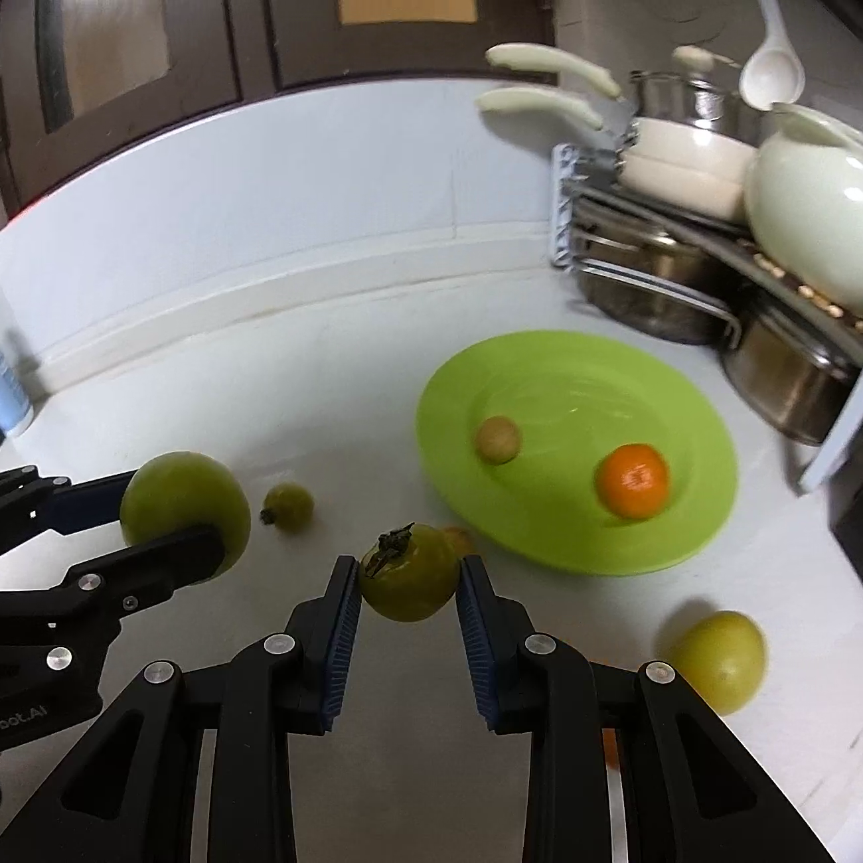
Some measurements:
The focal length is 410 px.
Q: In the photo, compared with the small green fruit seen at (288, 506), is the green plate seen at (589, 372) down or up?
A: up
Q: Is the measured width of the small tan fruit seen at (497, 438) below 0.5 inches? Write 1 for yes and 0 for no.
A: 0
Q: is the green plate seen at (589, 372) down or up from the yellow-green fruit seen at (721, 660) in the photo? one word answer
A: up
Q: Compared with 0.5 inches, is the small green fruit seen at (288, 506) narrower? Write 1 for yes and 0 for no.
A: 0
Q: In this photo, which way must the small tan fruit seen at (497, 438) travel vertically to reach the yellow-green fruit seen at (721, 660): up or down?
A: down
